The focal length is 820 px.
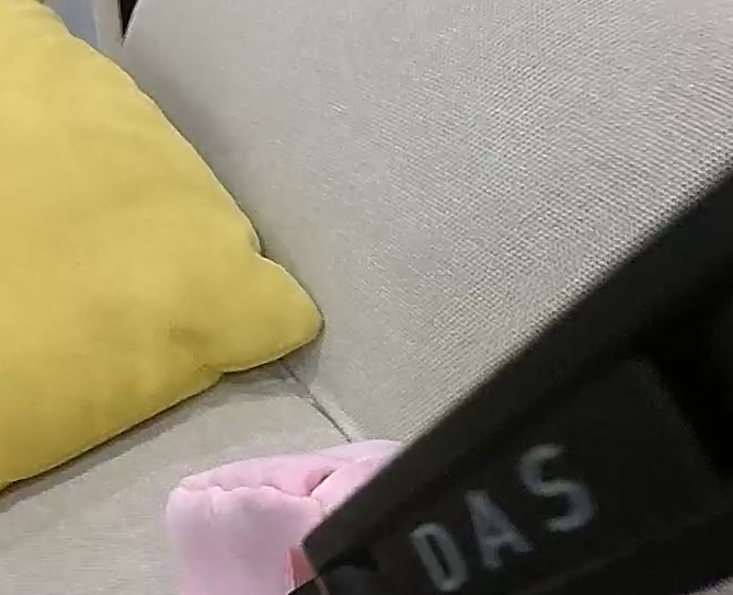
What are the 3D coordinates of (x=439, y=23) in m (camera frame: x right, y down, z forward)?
(0.031, -0.121, 0.343)

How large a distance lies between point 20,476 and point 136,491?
0.193 ft

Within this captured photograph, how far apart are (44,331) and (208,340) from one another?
83 mm

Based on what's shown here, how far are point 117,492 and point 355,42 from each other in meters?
0.244

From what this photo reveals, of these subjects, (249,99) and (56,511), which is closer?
(56,511)

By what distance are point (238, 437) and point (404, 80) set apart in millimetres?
192

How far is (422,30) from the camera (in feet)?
1.154

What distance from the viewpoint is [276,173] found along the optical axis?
17.23 inches

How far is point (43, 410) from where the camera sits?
359mm

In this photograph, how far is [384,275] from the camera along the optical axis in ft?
1.251

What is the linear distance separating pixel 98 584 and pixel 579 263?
237 millimetres

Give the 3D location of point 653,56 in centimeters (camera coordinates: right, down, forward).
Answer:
(9.7, -8.8, 26.5)

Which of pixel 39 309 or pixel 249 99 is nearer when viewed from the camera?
pixel 39 309

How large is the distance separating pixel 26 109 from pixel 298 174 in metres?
0.155

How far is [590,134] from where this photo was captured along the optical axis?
0.288 m

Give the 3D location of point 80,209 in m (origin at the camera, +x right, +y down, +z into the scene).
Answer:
(-0.142, -0.049, 0.395)

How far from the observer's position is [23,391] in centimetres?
35.4

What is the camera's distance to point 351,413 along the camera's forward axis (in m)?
0.411

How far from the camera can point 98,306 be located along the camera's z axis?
0.379 metres

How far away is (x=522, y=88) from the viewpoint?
311 millimetres
